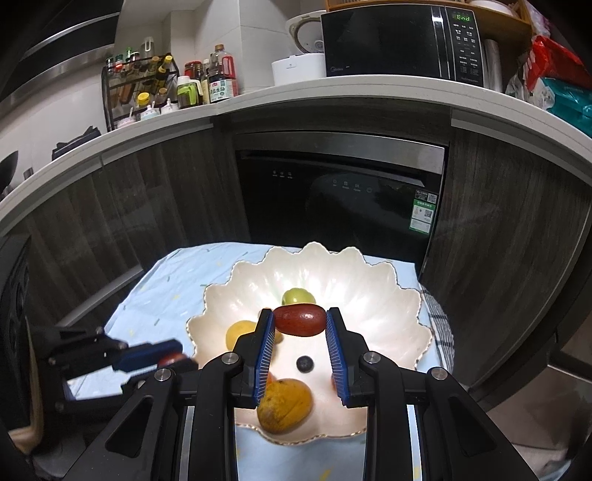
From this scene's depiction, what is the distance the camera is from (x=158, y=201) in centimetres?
55.1

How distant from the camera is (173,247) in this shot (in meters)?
0.641

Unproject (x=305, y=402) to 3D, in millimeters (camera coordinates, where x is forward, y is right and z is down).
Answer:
(189, 6, 144)

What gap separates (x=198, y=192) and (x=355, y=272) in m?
0.558

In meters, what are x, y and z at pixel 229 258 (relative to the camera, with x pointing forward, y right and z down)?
(0.459, -0.145, 0.008)

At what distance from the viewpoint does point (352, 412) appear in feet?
0.618

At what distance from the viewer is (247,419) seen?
17.0cm

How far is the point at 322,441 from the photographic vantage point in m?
0.180

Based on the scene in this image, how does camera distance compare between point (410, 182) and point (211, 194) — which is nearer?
point (410, 182)

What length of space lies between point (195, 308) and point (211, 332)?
106mm

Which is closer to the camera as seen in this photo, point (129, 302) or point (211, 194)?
point (129, 302)

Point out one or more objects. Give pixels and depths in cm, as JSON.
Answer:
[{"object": "red date", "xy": [299, 318], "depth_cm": 11.5}, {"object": "bowl", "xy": [370, 296], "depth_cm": 30.7}, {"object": "cloth", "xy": [166, 288], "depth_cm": 38.9}, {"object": "grape", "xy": [171, 357], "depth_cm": 13.9}]

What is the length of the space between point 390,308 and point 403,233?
0.716ft

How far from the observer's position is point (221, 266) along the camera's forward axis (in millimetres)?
441

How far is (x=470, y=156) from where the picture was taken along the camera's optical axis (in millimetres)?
271

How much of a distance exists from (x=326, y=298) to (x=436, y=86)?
0.376 meters

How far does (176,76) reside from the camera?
0.668 meters

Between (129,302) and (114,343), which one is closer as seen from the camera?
(114,343)
